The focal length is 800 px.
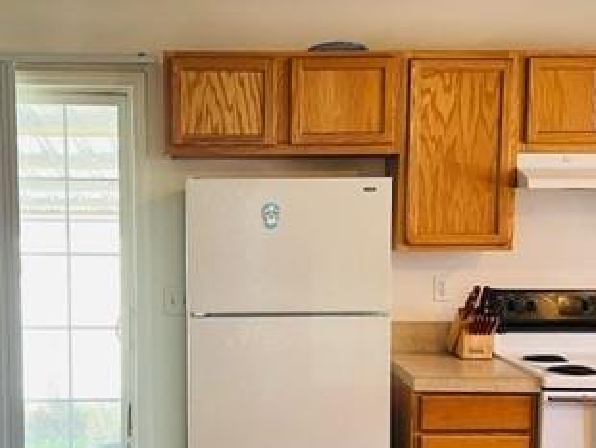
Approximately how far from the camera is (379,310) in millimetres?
2757

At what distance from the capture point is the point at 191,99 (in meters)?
3.04

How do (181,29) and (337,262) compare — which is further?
(181,29)

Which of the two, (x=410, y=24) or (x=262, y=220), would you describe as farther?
(x=410, y=24)

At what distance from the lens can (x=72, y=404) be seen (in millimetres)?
3336

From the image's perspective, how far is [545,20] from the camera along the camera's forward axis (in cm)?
351

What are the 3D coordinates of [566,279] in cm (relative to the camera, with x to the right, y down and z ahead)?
(113, 24, 350)

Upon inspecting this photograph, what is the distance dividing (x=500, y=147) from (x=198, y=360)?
4.67 ft

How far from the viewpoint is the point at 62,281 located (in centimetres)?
331

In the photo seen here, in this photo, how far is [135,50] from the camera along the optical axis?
330 cm

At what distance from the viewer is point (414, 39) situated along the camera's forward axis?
3.45 m

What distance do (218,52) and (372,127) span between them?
2.11 ft

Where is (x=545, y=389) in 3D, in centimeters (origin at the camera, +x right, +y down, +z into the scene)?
(86, 58, 285)

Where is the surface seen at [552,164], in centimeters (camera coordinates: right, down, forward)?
(96, -22, 319)

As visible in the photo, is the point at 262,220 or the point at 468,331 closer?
the point at 262,220

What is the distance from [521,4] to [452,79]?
592 millimetres

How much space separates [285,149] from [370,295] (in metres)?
0.69

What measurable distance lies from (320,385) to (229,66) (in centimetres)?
123

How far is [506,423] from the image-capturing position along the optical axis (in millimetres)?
2877

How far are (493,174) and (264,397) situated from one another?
4.10ft

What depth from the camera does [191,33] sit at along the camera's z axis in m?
3.34
